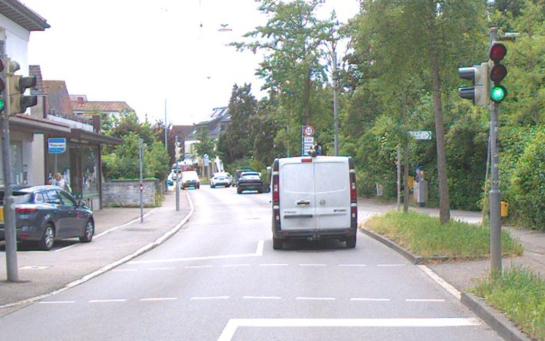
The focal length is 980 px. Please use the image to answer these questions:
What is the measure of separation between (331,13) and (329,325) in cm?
4731

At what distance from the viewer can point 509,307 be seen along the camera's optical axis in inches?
395

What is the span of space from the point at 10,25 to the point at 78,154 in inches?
547

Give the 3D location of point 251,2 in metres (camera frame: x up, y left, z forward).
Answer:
(9.35, 1.19, 57.48)

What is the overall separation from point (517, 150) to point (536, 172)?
19.0 feet

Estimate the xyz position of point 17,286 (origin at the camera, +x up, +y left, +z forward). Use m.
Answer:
(-1.63, 3.75, 14.79)

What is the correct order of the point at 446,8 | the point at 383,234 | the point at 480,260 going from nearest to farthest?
the point at 480,260 → the point at 446,8 → the point at 383,234

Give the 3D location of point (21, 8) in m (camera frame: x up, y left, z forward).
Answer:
(4.66, 7.52, 30.33)

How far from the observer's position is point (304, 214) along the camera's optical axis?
20348 millimetres

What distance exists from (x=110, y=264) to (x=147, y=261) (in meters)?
1.22

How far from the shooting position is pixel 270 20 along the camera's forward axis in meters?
55.2

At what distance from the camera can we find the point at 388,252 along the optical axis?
1959 centimetres

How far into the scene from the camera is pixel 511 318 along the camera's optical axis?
9.65 metres

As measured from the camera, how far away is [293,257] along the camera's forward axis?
18.9 meters

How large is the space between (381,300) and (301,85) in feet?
146

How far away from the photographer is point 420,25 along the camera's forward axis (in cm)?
2038

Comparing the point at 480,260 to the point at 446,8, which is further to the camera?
the point at 446,8

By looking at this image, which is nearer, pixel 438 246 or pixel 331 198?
pixel 438 246

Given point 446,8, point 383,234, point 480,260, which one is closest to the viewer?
point 480,260

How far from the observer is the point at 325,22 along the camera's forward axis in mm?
56492

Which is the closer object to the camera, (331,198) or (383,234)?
(331,198)

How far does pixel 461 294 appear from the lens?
12.5 meters

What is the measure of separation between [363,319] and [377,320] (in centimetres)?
15
